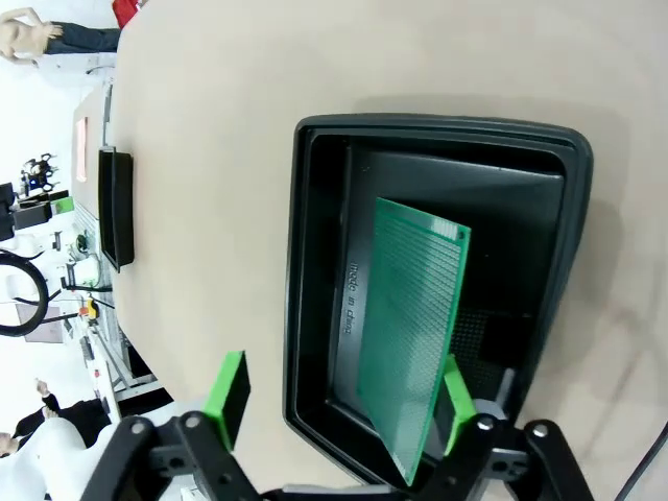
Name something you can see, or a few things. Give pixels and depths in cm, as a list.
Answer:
- board [412, 334]: 14.9 cm
- tray [314, 262]: 20.7 cm

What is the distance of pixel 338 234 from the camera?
21.3 cm

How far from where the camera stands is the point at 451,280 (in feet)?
0.399

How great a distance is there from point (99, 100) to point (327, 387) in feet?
5.445

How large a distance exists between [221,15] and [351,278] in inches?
10.72

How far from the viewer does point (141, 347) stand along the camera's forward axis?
22.60 inches

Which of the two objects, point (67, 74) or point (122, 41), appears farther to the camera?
point (67, 74)

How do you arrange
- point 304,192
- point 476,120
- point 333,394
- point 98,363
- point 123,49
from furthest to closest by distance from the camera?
point 98,363 → point 123,49 → point 333,394 → point 304,192 → point 476,120

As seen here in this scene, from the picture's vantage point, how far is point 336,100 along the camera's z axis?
0.678ft

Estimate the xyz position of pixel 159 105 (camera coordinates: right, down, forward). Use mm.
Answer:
(-213, -190, 397)

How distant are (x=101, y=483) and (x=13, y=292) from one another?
2.602m

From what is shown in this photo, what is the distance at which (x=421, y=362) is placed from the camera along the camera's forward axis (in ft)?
0.459

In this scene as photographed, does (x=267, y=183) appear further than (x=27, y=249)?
No

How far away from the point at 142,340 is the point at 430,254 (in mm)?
565

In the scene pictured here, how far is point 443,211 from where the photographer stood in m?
0.169

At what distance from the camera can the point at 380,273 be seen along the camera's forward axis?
18.6 centimetres

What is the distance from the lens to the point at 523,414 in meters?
0.153

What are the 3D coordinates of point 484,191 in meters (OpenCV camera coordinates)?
(0.066, -0.031, 0.153)
